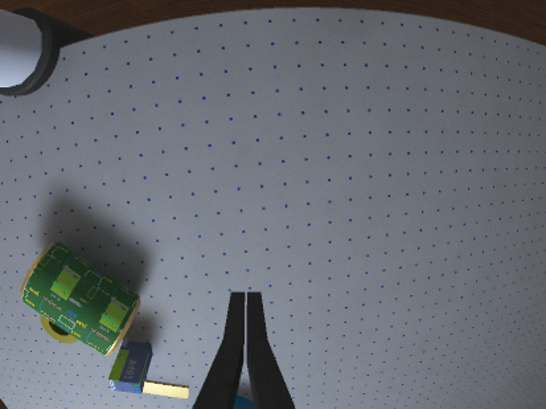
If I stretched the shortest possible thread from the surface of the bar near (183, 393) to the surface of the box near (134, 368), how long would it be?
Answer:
5.0cm
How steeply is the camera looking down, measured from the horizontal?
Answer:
71 deg
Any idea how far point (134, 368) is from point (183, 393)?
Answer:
10.8cm
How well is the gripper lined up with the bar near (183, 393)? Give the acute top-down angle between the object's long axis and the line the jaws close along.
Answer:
8 deg
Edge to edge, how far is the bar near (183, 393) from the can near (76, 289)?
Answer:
9.7cm
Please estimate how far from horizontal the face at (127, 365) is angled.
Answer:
90 deg
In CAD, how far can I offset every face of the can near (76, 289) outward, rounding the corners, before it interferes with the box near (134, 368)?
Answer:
2.4cm
